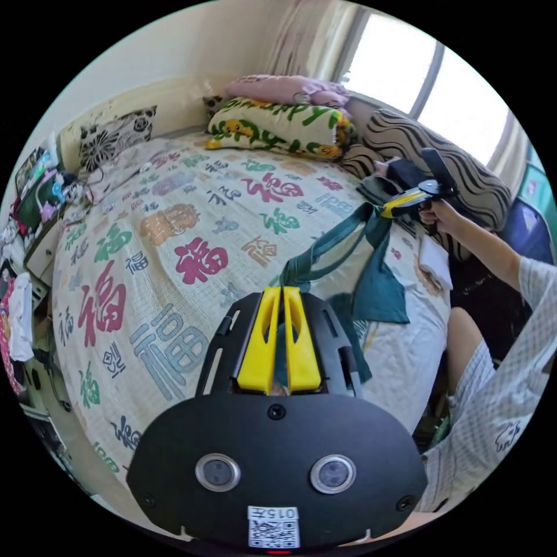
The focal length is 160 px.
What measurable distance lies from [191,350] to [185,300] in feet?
0.408

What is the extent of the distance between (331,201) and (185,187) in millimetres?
702

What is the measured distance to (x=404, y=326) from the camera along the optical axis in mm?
441

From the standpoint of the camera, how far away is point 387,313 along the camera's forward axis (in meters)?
0.450

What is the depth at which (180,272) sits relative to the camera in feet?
1.317

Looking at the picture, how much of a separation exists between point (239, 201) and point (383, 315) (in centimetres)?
66.2

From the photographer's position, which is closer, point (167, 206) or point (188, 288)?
point (188, 288)

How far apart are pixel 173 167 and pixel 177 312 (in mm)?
930

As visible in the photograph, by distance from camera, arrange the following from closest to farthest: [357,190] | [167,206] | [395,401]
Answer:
[395,401], [167,206], [357,190]

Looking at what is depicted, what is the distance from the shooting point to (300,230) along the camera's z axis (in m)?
0.555

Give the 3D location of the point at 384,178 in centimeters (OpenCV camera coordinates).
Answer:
(61.5, -62.5, 73.7)

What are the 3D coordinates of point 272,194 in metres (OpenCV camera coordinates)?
(-0.037, -0.388, 0.645)

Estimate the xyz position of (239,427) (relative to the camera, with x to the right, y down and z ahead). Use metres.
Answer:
(-0.014, 0.047, 0.040)

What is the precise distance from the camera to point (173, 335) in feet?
1.079

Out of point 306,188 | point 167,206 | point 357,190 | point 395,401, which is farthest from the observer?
point 357,190

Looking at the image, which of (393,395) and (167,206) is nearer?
(393,395)

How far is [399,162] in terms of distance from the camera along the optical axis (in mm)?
642

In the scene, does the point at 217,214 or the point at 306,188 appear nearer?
the point at 217,214

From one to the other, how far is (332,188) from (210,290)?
2.720ft

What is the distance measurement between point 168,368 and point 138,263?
339mm

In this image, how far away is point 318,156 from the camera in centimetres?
99.7

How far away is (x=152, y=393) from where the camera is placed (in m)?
0.249

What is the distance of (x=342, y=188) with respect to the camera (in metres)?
0.837
